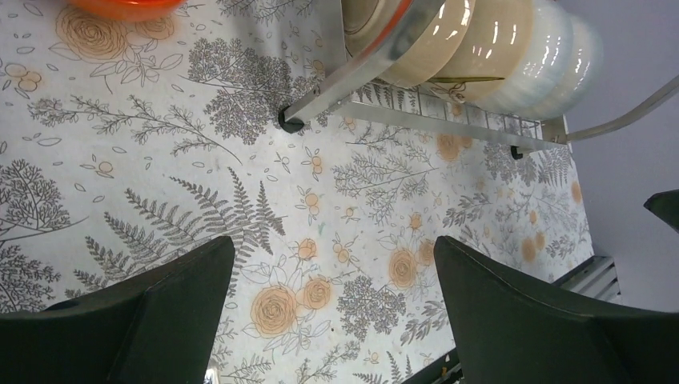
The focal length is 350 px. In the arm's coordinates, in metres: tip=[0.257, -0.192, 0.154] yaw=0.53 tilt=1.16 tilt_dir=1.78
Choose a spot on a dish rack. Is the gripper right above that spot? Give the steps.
Dish rack: at (347, 82)
Spot straight below the gripper: (231, 247)
Gap right in the picture ~ 0.042 m
Gap up in the picture ~ 0.109 m
Picture right, in the arm's axes = (cos(yaw), sin(yaw)) = (cos(0.53), sin(0.53)) = (0.863, 0.506)
Picture up, in the arm's axes = (-sin(yaw), cos(yaw)) = (-0.506, 0.863)
Move = gap right * picture right + gap up * picture up = 0.042 * (0.863, 0.506) + 0.109 * (-0.506, 0.863) = (-0.019, 0.115) m
New position = tip + move = (0.257, -0.192) + (-0.019, 0.115) = (0.238, -0.077) m
Length of the move = sqrt((-0.019)**2 + 0.115**2) = 0.117 m
Lined up (within 0.02 m)? 0.117 >= 0.02, so no
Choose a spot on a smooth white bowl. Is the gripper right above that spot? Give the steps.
Smooth white bowl: at (585, 64)
Spot straight below the gripper: (231, 247)
Gap right in the picture ~ 0.295 m
Gap up in the picture ~ 0.183 m
Picture right, in the arm's axes = (cos(yaw), sin(yaw)) = (cos(0.53), sin(0.53)) = (0.863, 0.506)
Picture up, in the arm's axes = (-sin(yaw), cos(yaw)) = (-0.506, 0.863)
Move = gap right * picture right + gap up * picture up = 0.295 * (0.863, 0.506) + 0.183 * (-0.506, 0.863) = (0.162, 0.307) m
New position = tip + move = (0.257, -0.192) + (0.162, 0.307) = (0.419, 0.115) m
Length of the move = sqrt(0.162**2 + 0.307**2) = 0.347 m
Lined up (within 0.02 m)? 0.347 >= 0.02, so no
